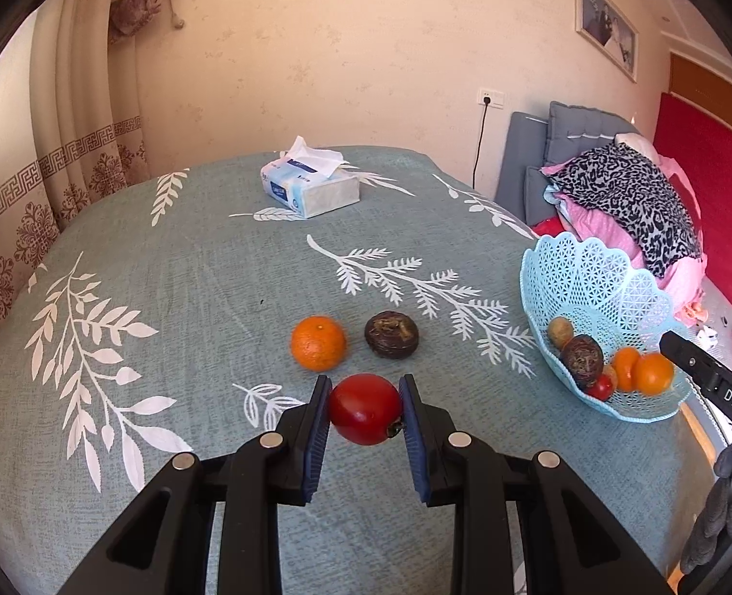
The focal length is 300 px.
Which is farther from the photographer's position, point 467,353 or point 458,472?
point 467,353

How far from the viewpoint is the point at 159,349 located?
20.6 centimetres

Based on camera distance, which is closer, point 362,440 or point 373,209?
point 362,440

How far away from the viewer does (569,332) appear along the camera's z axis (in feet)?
0.709

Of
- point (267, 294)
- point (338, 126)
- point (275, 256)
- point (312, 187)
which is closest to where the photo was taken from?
point (267, 294)

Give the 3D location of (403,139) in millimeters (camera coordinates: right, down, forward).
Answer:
(164, -699, 1178)

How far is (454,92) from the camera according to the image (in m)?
1.084

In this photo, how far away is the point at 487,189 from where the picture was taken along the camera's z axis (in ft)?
4.928

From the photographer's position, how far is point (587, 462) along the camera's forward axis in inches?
5.80

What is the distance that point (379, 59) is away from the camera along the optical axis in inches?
35.68

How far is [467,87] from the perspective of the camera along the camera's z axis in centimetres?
107.9

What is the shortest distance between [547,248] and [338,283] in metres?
0.216

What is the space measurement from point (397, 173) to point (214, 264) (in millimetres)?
360

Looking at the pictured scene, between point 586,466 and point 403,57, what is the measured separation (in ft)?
4.442

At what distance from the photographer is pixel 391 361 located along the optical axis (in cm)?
21.9

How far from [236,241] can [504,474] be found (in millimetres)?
333

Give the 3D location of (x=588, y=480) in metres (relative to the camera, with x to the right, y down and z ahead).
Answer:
(0.160, 0.128, 0.136)
